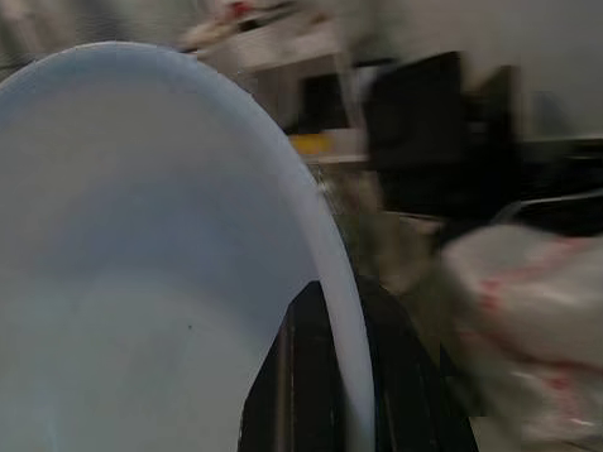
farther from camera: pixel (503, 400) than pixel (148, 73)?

Yes.

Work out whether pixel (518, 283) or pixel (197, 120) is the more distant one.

Ranking pixel (518, 283) and pixel (197, 120) by depth, the farther comes out as pixel (518, 283).

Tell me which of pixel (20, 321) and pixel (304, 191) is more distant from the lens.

Of pixel (20, 321) and pixel (304, 191), the one sitting further away is pixel (20, 321).

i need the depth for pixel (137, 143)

In camera coordinates, pixel (137, 143) has a depth of 0.12 meters.

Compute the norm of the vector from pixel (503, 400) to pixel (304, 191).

The real-world distance between pixel (503, 400) and pixel (304, 191) is approximately 1.00 meters.

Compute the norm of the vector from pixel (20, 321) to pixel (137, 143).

From pixel (20, 321) to pixel (137, 143) it is 0.07 meters.

